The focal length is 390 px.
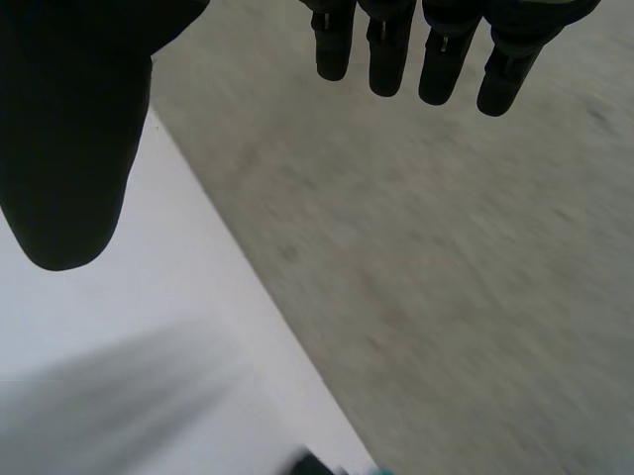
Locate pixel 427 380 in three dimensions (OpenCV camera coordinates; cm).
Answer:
(17.8, 22.9, 60.7)

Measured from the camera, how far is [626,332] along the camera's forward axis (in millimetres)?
535

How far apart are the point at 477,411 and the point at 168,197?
1.859ft

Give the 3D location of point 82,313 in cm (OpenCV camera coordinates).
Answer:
(-19.4, 6.6, 32.5)

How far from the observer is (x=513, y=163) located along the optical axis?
57.7 centimetres

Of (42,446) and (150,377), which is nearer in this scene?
(42,446)

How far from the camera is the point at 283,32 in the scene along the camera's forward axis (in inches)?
26.79

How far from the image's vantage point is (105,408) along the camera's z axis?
0.954ft

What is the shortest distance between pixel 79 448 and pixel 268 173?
50.1cm

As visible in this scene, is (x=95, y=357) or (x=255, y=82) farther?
(x=255, y=82)

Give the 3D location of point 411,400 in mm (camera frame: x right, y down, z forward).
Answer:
(155, 262, 613)

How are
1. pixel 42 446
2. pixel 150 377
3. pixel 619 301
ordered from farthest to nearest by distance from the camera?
1. pixel 619 301
2. pixel 150 377
3. pixel 42 446

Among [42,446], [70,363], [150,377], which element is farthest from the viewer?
[150,377]

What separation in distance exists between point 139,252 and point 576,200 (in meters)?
0.588

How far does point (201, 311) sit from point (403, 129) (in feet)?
1.347

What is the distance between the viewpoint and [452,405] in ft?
1.957

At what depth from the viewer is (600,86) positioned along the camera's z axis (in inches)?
21.53

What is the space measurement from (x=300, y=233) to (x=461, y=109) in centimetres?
32.1

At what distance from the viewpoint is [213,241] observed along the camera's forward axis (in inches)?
24.44

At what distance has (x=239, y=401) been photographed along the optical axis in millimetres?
428

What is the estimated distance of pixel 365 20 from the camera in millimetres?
642

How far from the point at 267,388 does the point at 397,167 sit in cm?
38.1

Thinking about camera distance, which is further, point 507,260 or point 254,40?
point 254,40
